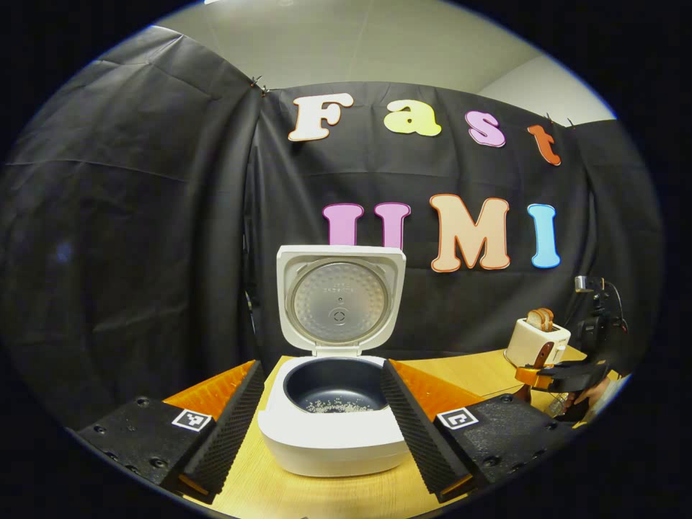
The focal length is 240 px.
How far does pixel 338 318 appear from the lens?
413 mm

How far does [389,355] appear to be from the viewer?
823 mm

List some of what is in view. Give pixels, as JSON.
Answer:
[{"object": "white rice cooker", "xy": [329, 440]}]

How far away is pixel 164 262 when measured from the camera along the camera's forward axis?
444 millimetres

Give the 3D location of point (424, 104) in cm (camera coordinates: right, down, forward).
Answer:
(38.0, -78.6, 77.3)

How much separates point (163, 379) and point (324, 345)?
17.72 inches

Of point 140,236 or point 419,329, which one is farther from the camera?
point 419,329

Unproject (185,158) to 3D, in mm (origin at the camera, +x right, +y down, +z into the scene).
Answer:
(-448, -338, 481)

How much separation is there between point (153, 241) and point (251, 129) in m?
0.707

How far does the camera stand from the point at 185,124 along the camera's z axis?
0.441 metres

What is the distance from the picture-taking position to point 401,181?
789mm

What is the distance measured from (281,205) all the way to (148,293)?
59.5 cm

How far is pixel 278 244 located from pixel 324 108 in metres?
0.750

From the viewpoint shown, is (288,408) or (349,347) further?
(349,347)

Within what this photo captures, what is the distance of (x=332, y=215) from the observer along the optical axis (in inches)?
33.43

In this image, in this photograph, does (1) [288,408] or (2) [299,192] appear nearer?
(1) [288,408]

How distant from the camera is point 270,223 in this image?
2.605 feet

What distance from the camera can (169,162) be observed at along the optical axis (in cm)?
42.3
